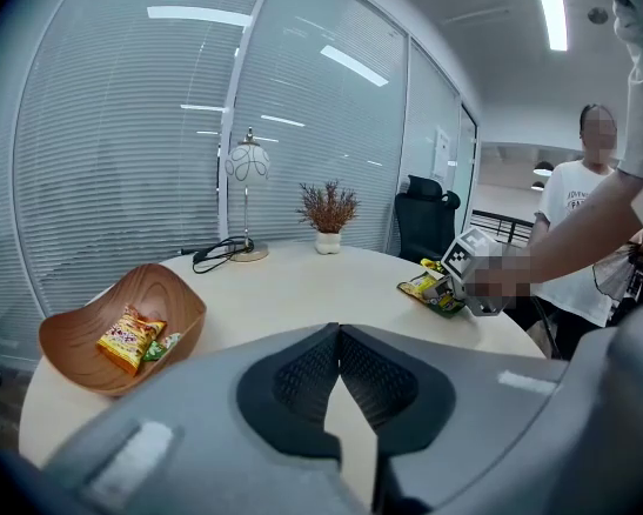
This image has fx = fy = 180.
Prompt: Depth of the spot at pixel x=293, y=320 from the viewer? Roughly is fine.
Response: 13 inches

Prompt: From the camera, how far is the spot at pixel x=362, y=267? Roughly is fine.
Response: 22 inches

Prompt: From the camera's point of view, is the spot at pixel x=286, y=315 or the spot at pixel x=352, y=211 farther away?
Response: the spot at pixel x=352, y=211

